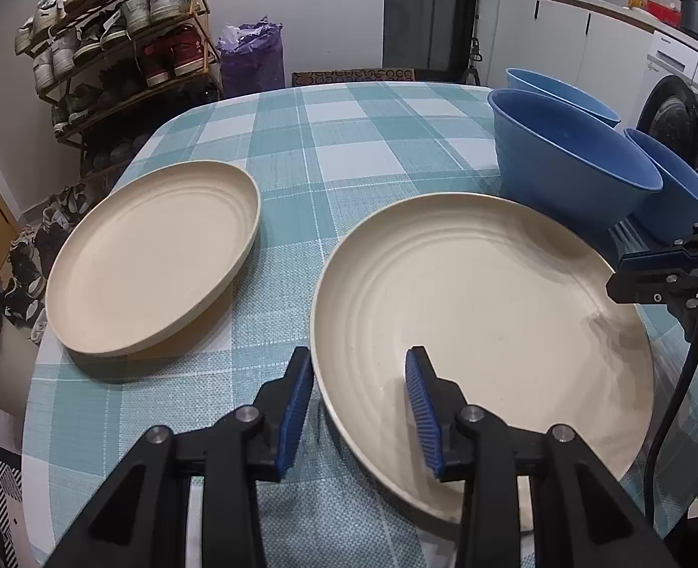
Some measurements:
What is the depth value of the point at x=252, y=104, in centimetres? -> approx. 41.6 cm
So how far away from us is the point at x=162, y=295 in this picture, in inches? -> approx. 7.3 in
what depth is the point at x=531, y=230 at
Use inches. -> approx. 7.3 in
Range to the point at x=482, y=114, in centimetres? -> approx. 38.6 cm
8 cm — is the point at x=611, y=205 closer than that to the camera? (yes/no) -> no
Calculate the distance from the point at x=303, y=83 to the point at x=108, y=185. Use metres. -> approx. 0.906 m
